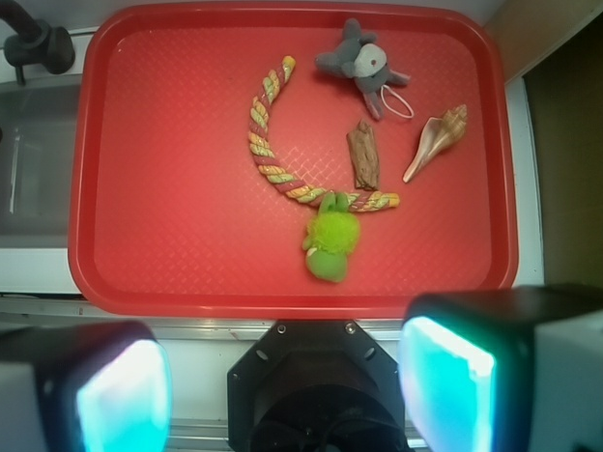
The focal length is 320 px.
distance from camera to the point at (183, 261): 0.286 meters.
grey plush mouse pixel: (367, 65)
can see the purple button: Nope.
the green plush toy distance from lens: 0.261 meters.
